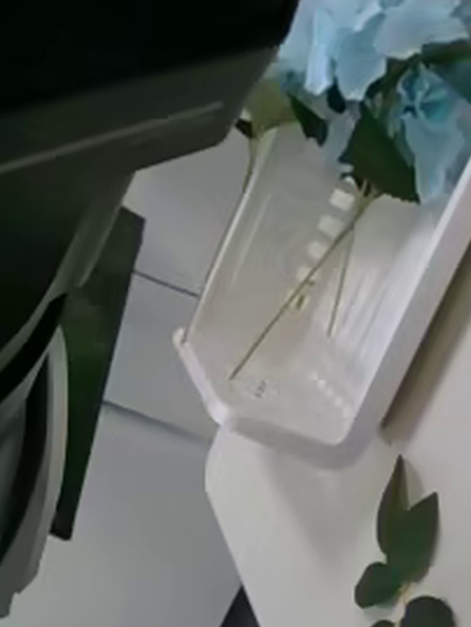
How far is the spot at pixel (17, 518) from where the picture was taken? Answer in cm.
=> Around 27.1 centimeters
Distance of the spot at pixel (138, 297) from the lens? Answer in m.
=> Around 2.409 meters
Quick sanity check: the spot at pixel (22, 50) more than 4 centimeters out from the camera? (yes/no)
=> Yes
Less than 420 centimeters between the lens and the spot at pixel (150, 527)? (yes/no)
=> Yes
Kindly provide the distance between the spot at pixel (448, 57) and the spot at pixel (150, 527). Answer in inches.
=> Around 86.8 inches
